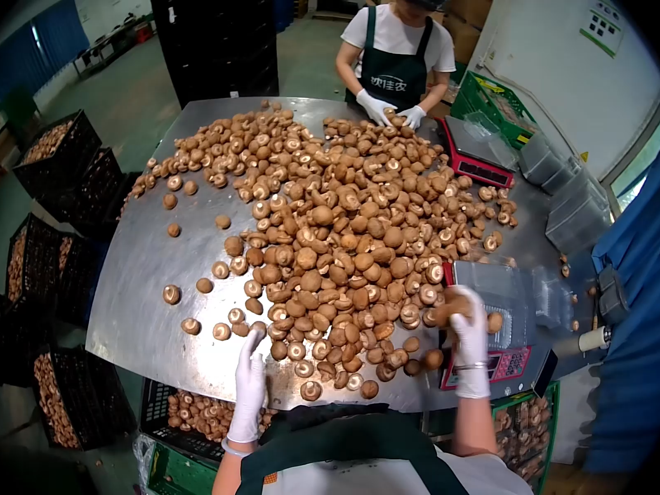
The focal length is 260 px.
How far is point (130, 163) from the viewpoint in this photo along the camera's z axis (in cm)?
182.5

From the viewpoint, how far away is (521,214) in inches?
34.76

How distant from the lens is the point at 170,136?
87.7 cm

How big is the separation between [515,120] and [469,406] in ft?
5.594

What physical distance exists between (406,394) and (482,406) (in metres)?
0.233

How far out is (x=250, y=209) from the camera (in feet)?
2.303

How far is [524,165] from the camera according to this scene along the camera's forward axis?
955 millimetres

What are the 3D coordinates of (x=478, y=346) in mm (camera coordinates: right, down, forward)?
(242, 156, 338)

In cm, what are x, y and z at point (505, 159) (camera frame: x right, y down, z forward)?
(70.3, -34.9, 79.3)

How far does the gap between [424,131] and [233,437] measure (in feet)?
4.072

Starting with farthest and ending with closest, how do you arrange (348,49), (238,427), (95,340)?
(348,49), (95,340), (238,427)

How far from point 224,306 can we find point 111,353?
15.53 inches

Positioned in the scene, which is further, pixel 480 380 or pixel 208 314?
pixel 208 314

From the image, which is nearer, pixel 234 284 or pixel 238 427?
pixel 238 427

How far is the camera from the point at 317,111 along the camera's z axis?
95.0cm

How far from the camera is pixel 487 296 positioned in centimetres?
49.4

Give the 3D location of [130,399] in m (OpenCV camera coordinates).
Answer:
(-1.251, 0.969, 1.017)

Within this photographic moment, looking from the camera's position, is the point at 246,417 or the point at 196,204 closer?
the point at 246,417

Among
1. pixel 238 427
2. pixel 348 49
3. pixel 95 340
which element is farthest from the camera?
pixel 348 49

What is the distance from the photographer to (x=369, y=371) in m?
0.531

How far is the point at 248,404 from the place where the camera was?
1.081 feet

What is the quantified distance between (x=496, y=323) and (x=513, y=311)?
11.0cm

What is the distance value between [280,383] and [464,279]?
1.592 ft
